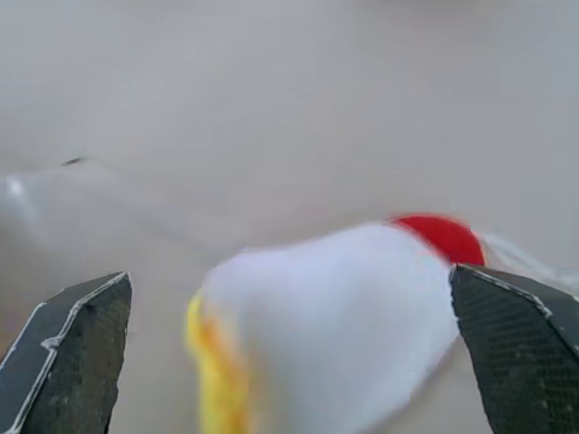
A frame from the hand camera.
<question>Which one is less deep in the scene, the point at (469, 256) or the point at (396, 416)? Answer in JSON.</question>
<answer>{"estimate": "point at (396, 416)"}</answer>
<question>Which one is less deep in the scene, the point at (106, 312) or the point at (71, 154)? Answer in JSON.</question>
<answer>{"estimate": "point at (106, 312)"}</answer>
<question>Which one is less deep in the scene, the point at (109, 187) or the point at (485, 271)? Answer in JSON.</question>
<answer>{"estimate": "point at (485, 271)"}</answer>
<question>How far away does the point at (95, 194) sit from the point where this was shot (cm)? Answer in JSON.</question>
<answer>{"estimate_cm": 24.0}</answer>
